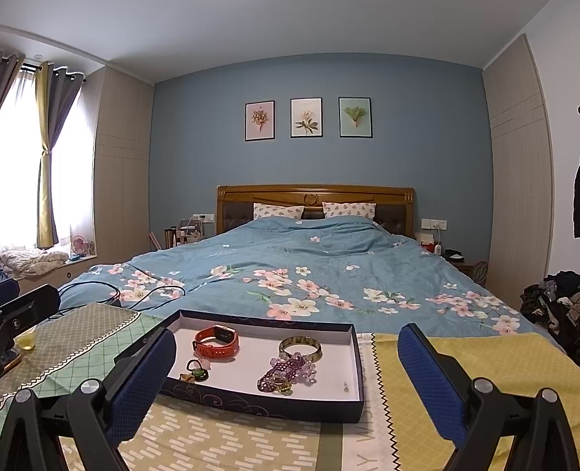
From the camera's point of view, is the surface at (322, 362) or the surface at (130, 191) farther away?
the surface at (130, 191)
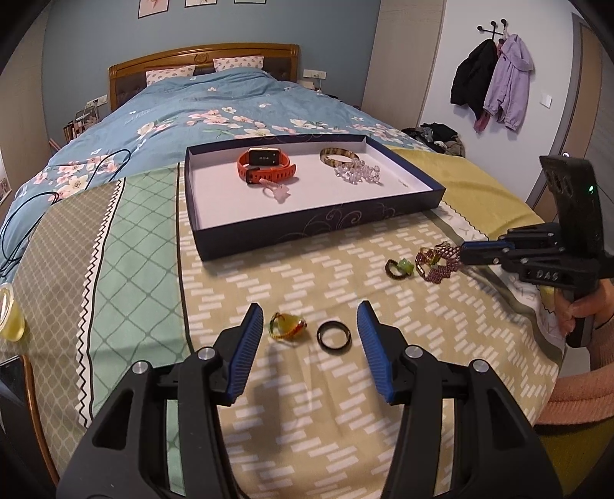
From the camera's point of view, is the surface at (382, 71) or the surface at (408, 273) farther away?
the surface at (382, 71)
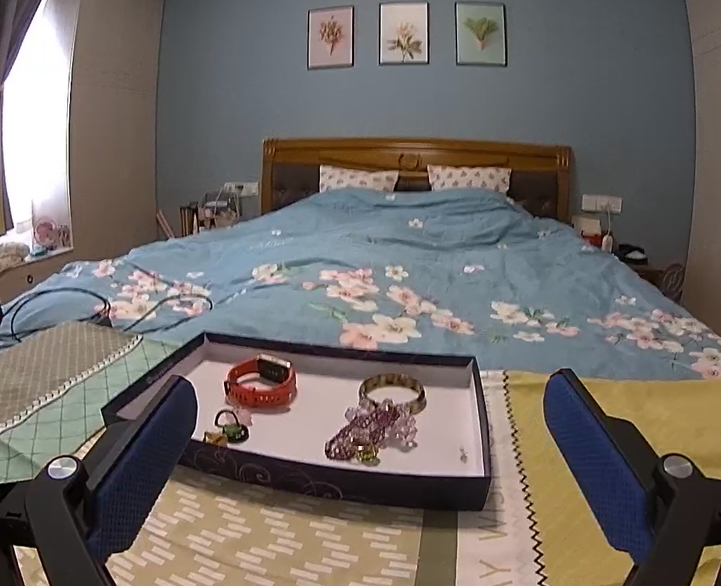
From the camera's point of view, is the surface at (359, 342) or the surface at (360, 6) farther away?
the surface at (360, 6)
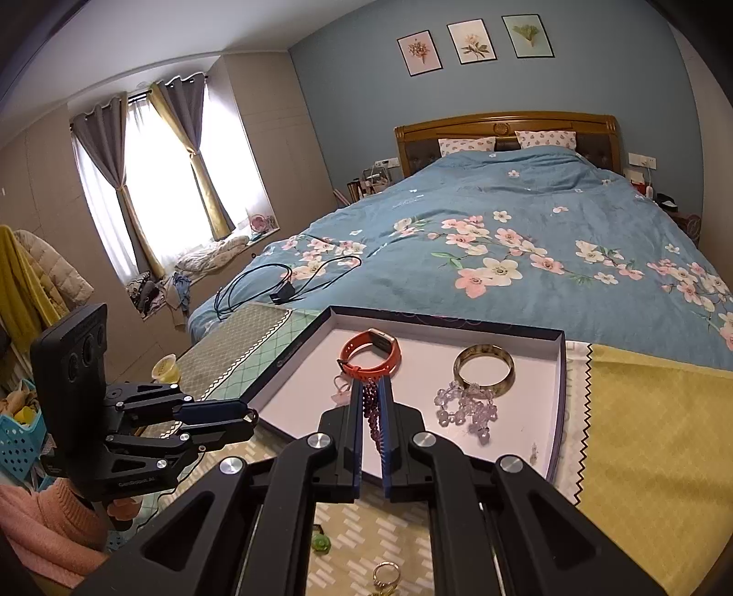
From the camera's point of view, is the surface at (400, 492) or the surface at (225, 537) farther away?
the surface at (400, 492)
